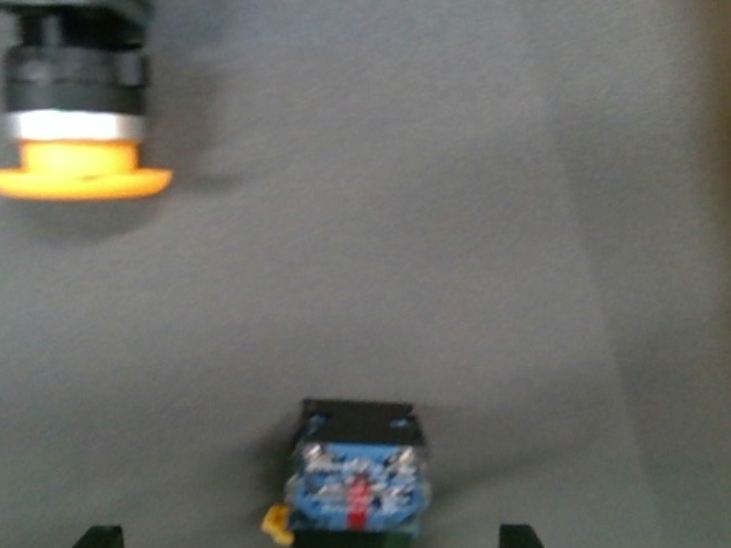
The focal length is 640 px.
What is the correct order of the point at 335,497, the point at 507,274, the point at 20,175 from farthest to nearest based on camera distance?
the point at 507,274
the point at 335,497
the point at 20,175

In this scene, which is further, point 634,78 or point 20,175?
point 634,78

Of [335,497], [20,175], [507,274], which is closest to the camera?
[20,175]

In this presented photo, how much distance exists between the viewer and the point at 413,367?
184mm

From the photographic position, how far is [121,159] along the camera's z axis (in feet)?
0.46

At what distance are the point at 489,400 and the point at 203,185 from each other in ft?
0.33

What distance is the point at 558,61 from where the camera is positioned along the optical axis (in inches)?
6.68

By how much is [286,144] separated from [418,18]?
0.04 m

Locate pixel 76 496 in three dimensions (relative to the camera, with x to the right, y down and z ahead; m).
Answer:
(-0.086, 0.066, 0.183)

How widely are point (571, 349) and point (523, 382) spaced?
0.02 m

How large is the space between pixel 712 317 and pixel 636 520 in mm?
69

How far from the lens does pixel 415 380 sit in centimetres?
18.5

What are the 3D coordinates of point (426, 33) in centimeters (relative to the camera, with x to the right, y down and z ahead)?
(1.5, -6.0, 16.6)

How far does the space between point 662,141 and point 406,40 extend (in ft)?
0.24

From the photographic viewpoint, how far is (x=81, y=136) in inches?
5.27

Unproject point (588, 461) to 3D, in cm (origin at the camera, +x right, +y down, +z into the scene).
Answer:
(6.9, 5.8, 19.5)

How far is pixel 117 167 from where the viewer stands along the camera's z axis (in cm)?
14.1

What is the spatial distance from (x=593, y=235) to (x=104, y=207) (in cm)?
13.2

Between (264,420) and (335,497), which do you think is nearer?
(335,497)

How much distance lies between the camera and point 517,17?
16.7 centimetres

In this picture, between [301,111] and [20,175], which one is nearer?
[20,175]

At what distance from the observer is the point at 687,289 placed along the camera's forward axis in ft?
0.60

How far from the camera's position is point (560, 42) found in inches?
6.64
